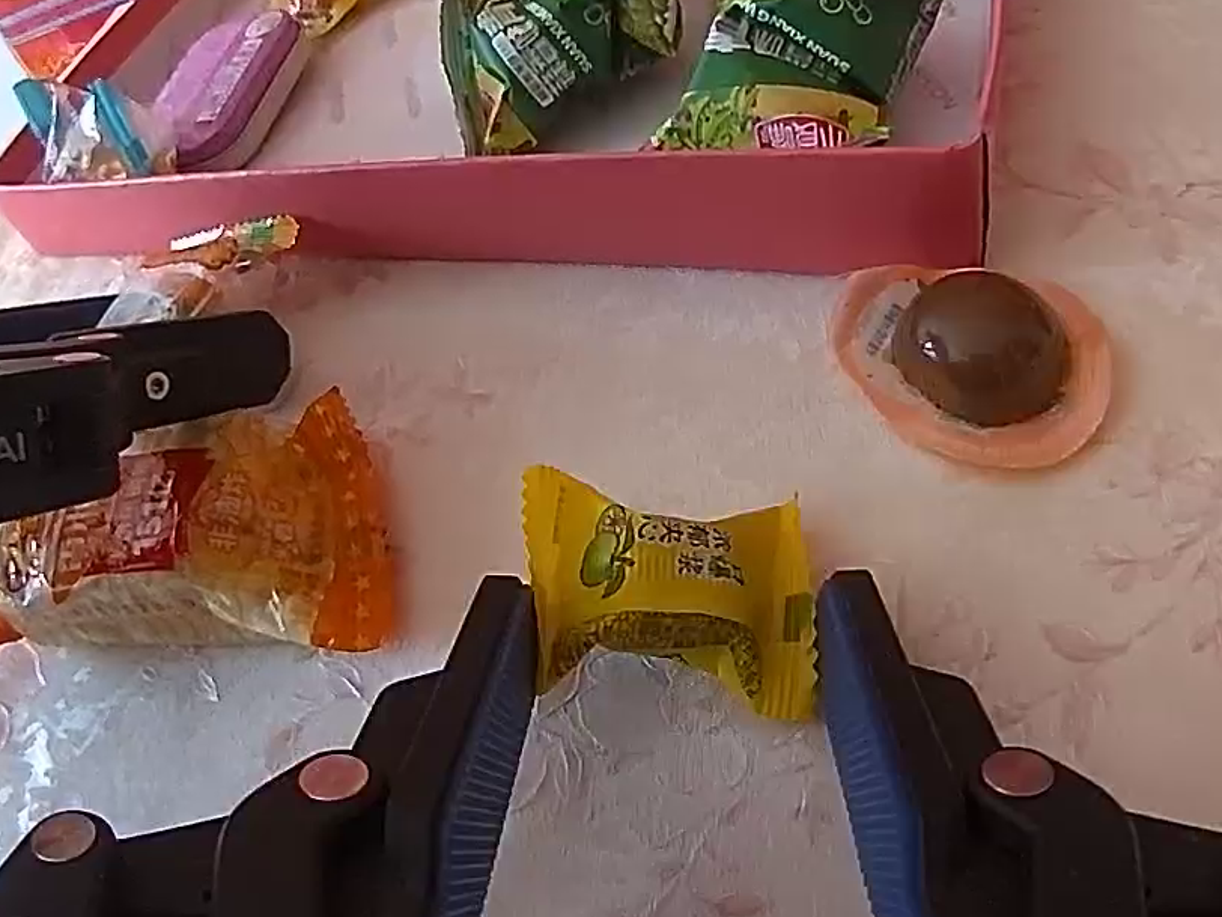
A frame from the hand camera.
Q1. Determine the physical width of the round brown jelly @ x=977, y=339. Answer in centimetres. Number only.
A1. 2.8

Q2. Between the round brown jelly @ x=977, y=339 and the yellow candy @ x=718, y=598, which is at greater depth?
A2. round brown jelly

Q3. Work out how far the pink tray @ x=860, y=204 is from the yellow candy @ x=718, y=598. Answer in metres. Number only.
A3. 0.068

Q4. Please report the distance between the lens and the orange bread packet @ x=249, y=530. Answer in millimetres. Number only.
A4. 140

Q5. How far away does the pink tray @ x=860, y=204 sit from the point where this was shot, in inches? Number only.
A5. 5.8

